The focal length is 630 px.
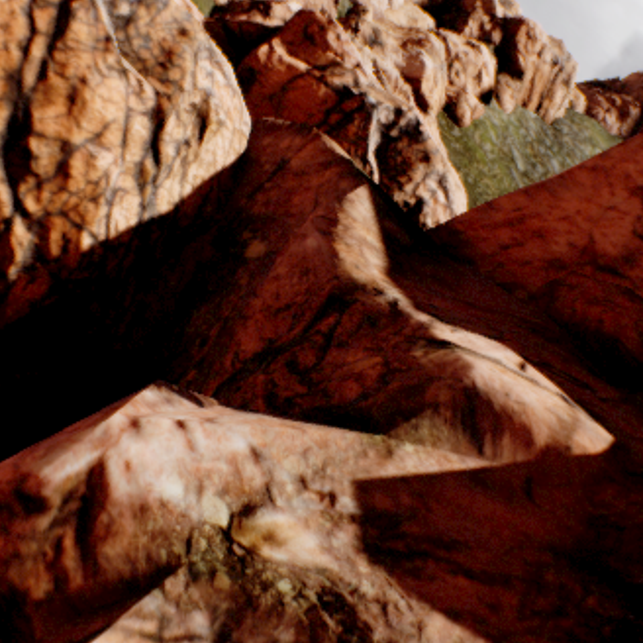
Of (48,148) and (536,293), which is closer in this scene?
(48,148)

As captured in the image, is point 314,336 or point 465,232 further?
point 465,232

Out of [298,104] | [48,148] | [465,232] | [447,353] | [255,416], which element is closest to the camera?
[255,416]

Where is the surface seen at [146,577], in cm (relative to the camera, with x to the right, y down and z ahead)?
(-198, 288, 717)

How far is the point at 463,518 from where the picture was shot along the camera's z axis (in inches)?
366

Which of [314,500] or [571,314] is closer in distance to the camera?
[314,500]

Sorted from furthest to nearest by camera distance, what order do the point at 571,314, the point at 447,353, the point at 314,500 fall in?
the point at 571,314 > the point at 447,353 > the point at 314,500

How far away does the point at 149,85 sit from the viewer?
16.5 metres

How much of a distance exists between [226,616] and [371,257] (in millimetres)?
10035

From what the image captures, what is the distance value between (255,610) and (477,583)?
302 centimetres

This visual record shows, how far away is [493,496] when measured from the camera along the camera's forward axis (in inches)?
389

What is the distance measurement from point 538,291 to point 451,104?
26458 mm

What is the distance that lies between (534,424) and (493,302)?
6.68 metres

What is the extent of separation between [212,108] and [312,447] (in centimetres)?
1277

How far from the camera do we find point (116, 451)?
779 centimetres

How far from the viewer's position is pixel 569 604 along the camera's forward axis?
26.9 ft

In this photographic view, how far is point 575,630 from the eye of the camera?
304 inches

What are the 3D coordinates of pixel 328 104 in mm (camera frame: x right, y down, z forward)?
(277, -8403, 24020)

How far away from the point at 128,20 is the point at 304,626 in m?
16.2

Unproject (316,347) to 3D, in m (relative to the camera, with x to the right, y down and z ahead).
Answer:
(-0.10, 0.53, 13.13)

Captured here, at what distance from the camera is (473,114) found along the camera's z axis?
145 ft

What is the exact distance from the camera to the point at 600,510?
1036 cm

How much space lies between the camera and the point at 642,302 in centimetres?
1897
